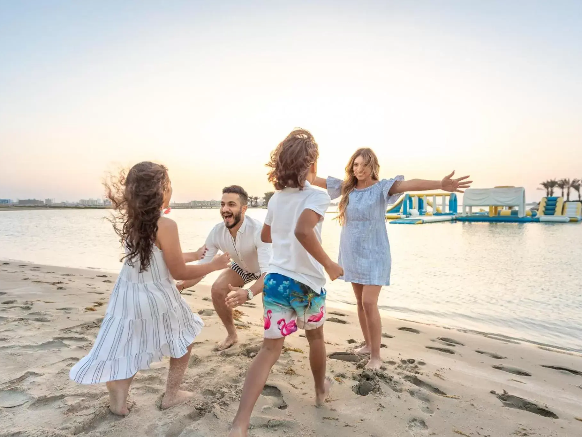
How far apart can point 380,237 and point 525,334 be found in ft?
8.58

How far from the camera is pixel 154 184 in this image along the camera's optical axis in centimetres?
205

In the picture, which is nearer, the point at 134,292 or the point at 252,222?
the point at 134,292

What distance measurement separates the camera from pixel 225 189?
300cm

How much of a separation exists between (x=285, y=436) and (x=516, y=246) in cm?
1321

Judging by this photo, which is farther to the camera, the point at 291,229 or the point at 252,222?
the point at 252,222

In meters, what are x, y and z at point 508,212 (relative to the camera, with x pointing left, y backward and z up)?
(-18.24, -30.18, 0.53)

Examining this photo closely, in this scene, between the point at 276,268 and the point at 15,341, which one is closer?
the point at 276,268

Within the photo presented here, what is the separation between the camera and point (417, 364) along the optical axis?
296cm

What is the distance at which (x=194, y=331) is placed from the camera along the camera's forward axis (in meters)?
2.32

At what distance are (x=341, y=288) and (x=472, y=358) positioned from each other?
3173mm

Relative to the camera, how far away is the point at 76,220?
34.9 meters

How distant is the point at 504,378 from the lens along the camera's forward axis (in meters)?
2.81

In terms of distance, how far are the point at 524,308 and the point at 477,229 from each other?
18.0 metres

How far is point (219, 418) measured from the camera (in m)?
2.07

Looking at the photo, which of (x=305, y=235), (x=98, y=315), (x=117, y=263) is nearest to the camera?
(x=305, y=235)

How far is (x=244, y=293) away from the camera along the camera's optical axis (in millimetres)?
2221

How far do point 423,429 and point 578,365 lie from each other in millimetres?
2206

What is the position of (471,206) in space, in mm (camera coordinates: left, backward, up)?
(-15940, -31792, 1008)

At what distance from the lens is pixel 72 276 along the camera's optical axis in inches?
269

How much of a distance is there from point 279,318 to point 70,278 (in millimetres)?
5939

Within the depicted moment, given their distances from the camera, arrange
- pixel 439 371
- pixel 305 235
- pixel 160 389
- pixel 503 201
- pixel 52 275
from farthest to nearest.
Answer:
pixel 503 201, pixel 52 275, pixel 439 371, pixel 160 389, pixel 305 235

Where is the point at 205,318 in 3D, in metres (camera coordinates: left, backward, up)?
(0.97, -4.11, -1.14)
